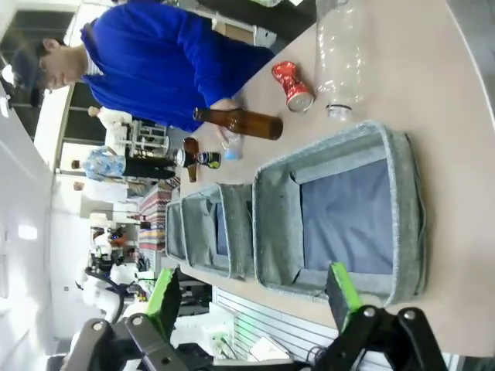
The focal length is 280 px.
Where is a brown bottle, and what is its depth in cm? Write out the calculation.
Pixel: (246, 123)
Endpoints: (235, 132), (241, 109)
Apparent size = √((241 − 235)² + (132 − 109)²) = 24 px
Real size ≈ 4.8 cm
Distance from the camera = focal length × real size ÷ apparent size = 280 × 4.8 ÷ 24 = 56.0 cm
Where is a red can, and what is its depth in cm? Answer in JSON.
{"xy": [299, 96], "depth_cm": 49.4}
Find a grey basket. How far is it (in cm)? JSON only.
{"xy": [361, 147], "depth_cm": 37.3}
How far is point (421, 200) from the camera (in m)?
0.293
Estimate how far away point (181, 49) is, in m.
0.793
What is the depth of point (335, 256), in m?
0.433
